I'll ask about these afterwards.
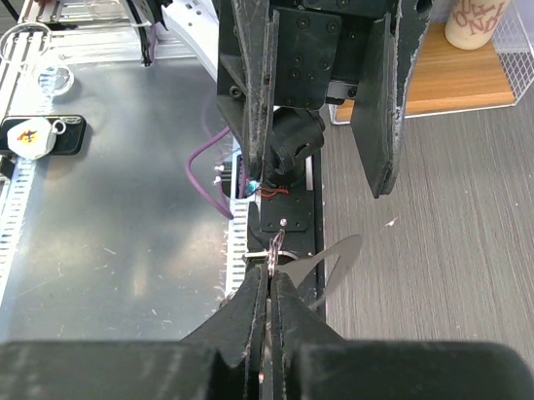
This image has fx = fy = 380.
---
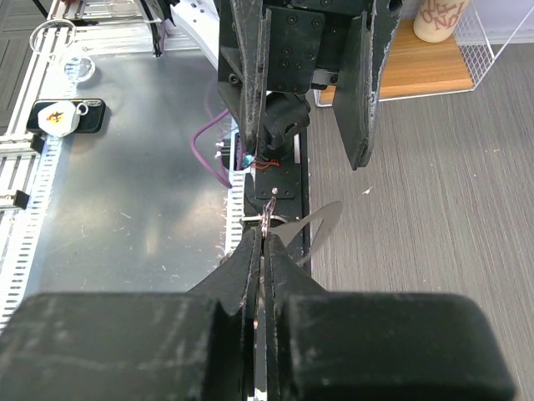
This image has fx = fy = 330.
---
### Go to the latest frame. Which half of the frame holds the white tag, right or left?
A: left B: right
A

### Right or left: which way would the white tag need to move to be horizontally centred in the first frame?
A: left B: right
B

